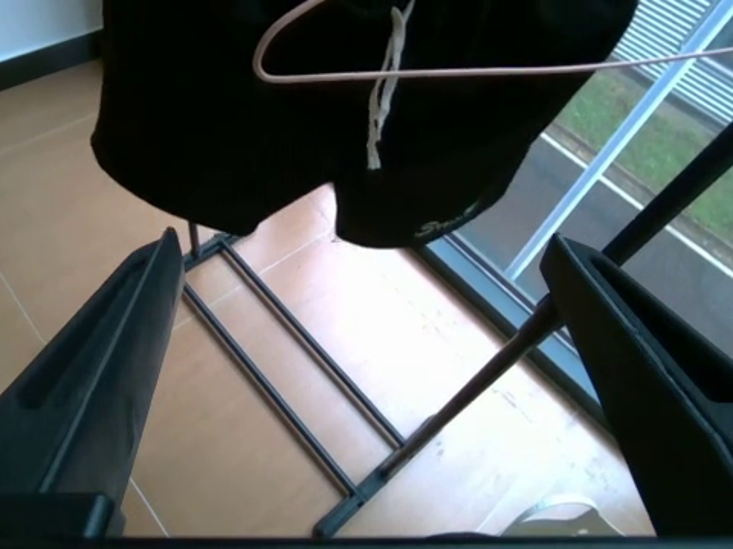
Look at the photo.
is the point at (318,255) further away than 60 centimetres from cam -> yes
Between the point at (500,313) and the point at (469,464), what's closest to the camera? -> the point at (469,464)
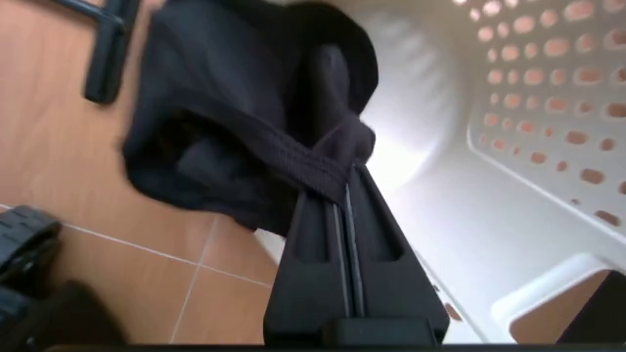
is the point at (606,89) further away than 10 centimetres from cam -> yes
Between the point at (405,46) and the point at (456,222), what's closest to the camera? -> the point at (456,222)
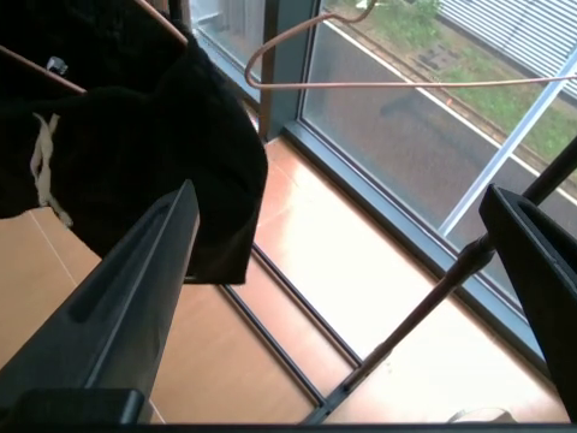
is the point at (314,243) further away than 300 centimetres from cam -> no
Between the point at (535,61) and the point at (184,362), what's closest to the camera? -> the point at (535,61)
